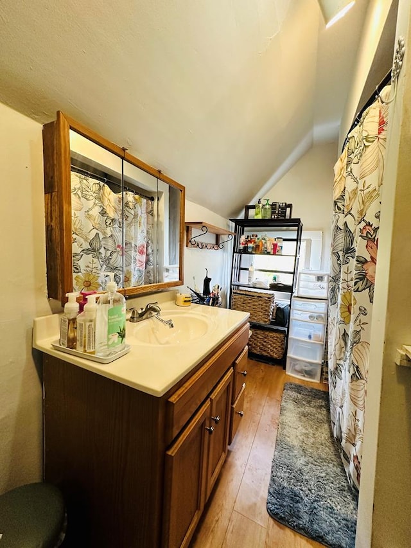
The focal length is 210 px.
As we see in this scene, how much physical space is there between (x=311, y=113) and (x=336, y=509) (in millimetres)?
2757

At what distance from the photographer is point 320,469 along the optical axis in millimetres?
1219

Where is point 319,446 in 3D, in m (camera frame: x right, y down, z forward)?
(0.74, 1.12, 1.37)

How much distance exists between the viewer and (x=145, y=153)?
1150mm

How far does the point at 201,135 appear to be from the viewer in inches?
50.5

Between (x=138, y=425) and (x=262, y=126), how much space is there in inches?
76.5

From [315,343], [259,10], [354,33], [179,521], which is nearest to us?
[179,521]

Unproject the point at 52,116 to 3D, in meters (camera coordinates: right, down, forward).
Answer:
(-0.56, -0.58, 0.77)

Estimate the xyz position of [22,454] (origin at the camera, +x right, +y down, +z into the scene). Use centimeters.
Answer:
(-69, 68, 79)

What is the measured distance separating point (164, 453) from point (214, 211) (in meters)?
1.98

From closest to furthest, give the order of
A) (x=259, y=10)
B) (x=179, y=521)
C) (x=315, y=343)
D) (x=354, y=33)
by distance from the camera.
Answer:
(x=179, y=521), (x=259, y=10), (x=354, y=33), (x=315, y=343)

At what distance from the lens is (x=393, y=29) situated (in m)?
0.86

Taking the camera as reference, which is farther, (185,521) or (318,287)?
(318,287)

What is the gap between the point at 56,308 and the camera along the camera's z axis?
2.79ft

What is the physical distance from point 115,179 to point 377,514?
63.3 inches

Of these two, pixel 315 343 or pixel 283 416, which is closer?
pixel 283 416

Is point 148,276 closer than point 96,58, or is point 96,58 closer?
point 96,58

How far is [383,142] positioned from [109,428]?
4.89 feet

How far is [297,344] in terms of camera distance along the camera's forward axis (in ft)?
7.22

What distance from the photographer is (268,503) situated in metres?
1.03

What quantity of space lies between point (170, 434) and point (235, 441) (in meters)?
1.05

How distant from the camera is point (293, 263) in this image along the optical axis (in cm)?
249

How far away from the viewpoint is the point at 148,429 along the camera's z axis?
59 cm
